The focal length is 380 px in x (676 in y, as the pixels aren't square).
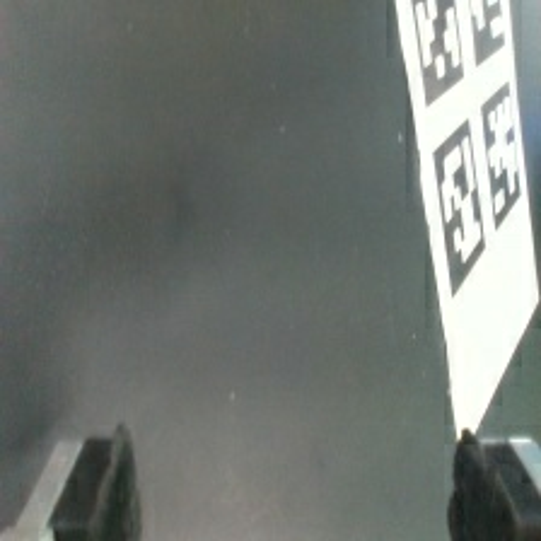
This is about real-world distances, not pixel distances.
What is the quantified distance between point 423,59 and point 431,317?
0.08 metres

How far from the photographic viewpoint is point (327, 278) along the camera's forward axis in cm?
15.7

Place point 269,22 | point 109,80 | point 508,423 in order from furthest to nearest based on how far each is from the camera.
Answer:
1. point 508,423
2. point 269,22
3. point 109,80

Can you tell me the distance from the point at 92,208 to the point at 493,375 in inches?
9.55

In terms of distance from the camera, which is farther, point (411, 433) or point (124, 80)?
point (411, 433)

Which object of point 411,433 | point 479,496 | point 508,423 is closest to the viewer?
point 479,496

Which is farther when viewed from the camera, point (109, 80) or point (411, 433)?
point (411, 433)

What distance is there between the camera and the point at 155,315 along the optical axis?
11.3 cm

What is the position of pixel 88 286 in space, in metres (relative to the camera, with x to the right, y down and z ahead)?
(-0.050, 0.003, 0.102)

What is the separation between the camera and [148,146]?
11.4 cm

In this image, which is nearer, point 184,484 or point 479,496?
point 479,496

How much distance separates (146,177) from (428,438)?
6.27 inches

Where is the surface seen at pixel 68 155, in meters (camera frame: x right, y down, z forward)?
(-0.054, -0.016, 0.101)

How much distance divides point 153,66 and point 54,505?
75 mm

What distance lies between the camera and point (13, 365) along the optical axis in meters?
0.09

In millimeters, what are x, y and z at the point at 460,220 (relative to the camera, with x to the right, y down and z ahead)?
(109, -15, 224)

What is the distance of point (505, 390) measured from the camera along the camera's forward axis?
0.26 metres

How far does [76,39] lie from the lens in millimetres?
102

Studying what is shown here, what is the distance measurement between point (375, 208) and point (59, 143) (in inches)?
5.09

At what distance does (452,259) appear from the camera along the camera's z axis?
8.59 inches

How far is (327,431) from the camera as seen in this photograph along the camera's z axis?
15.4 cm

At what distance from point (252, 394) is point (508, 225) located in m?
0.22

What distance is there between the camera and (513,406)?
263 millimetres
